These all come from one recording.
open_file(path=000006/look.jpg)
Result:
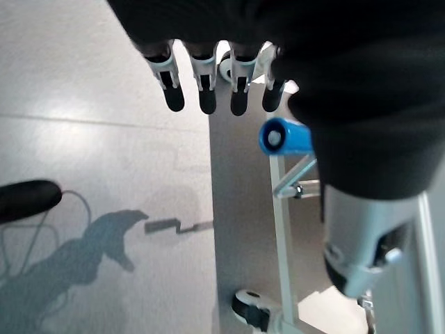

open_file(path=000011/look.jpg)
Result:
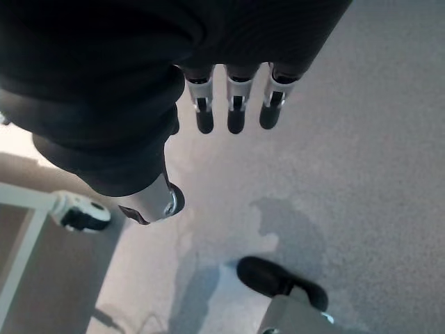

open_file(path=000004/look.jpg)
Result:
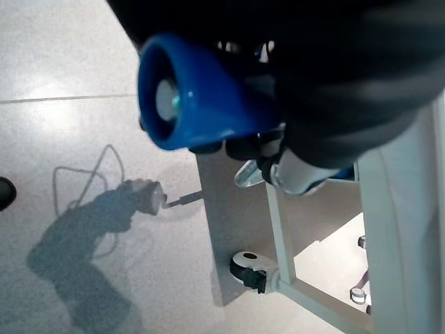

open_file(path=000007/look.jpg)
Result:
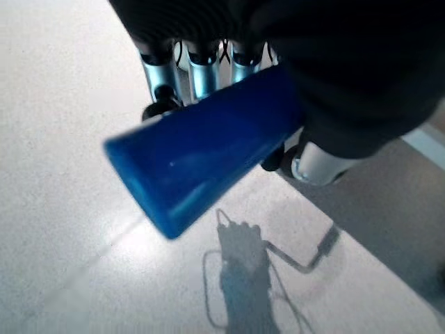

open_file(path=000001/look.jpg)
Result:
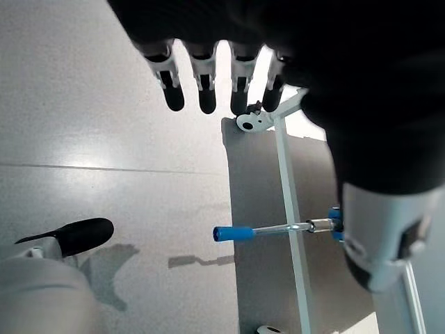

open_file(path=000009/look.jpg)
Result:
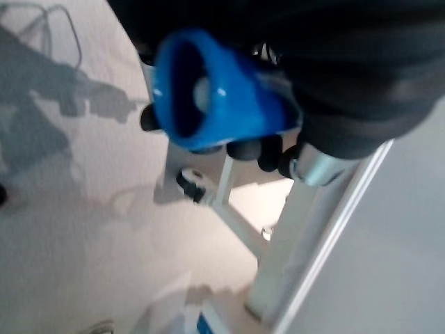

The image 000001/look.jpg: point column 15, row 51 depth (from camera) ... 50 centimeters.
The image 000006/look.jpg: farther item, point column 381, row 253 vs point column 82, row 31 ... Point column 82, row 31.
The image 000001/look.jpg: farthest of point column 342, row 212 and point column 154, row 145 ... Point column 154, row 145.
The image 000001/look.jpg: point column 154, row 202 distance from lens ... 59 centimeters.
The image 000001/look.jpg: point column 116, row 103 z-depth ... 59 centimeters.
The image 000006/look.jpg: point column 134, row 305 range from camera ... 52 centimeters.
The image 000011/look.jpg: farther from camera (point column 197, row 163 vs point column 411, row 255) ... Point column 197, row 163.
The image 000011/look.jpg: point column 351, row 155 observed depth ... 50 centimeters.
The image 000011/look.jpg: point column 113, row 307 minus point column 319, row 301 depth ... 12 centimeters.
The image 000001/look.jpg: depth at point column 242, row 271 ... 67 centimeters.
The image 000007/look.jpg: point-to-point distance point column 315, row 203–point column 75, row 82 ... 48 centimeters.
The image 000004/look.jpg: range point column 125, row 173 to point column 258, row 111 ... 46 centimeters.
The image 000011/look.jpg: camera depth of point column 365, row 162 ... 49 centimeters.
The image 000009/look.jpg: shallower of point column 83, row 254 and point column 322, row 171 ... Point column 322, row 171.
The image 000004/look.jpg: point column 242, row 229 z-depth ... 64 centimeters.
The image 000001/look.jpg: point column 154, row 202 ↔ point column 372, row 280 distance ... 55 centimeters.
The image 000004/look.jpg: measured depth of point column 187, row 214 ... 55 centimeters.
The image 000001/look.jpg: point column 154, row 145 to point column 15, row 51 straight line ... 37 centimeters.
